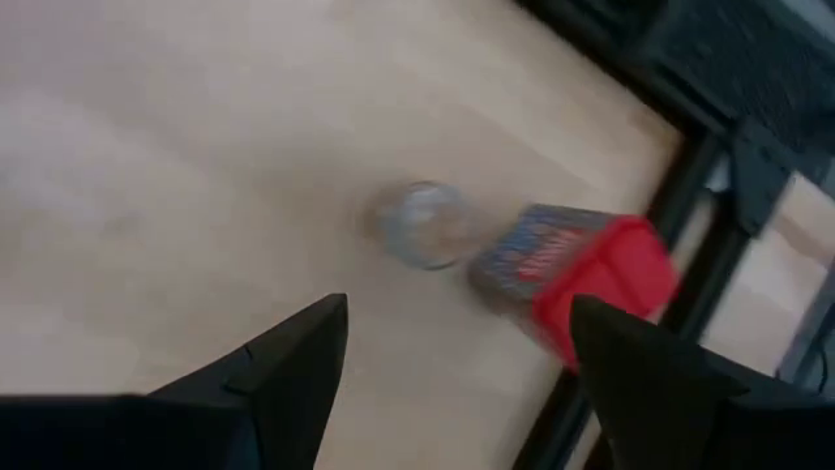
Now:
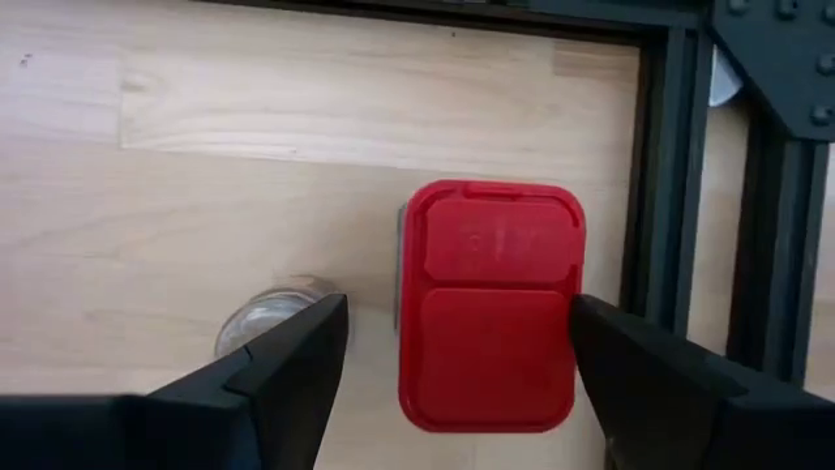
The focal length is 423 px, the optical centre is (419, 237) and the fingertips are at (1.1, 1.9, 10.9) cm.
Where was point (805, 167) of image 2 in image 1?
[735, 249]
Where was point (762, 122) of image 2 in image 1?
[726, 213]
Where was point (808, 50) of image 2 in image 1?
[767, 181]
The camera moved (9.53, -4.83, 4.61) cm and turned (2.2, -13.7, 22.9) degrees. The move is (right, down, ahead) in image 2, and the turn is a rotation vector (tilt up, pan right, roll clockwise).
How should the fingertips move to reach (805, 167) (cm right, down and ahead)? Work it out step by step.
Same point in image 1: (735, 249)
Lens distortion: small
With the camera's turn undone = (735, 249) rotated by (-2.2, 13.7, -22.9) degrees = (902, 92)
Parallax in x = 902 - 805 = 97 px
Pixels from centre = 902 - 419 = 483 px
Depth = (focal length * move right - pixels from centre * move ahead) / parallax = (423 * 9.53 - 483 * 4.61) / 97 = (4031.19 - 2226.63) / 97 = 1804.56 / 97 = 18.6 cm
Right of the camera: about 17.2 cm
Down from the camera: about -3.1 cm
Offset = (right, down, depth) - fingertips = (17.2, -3.1, 18.6) - (1.1, 1.9, 10.9) = (16.1, -5.0, 7.7) cm
Would the fingertips close on that exact spot? no
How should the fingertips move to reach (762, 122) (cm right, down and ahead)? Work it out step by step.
Same point in image 1: (726, 213)
Lens distortion: small
With the camera's turn undone = (726, 213) rotated by (-2.2, 13.7, -22.9) degrees = (868, 58)
Parallax in x = 868 - 762 = 106 px
Pixels from centre = 868 - 419 = 449 px
Depth = (focal length * move right - pixels from centre * move ahead) / parallax = (423 * 9.53 - 449 * 4.61) / 106 = (4031.19 - 2069.89) / 106 = 1961.3 / 106 = 18.5 cm
Right of the camera: about 15.2 cm
Down from the camera: about -5.1 cm
Offset = (right, down, depth) - fingertips = (15.2, -5.1, 18.5) - (1.1, 1.9, 10.9) = (14.1, -7.0, 7.6) cm
Would the fingertips close on that exact spot? no
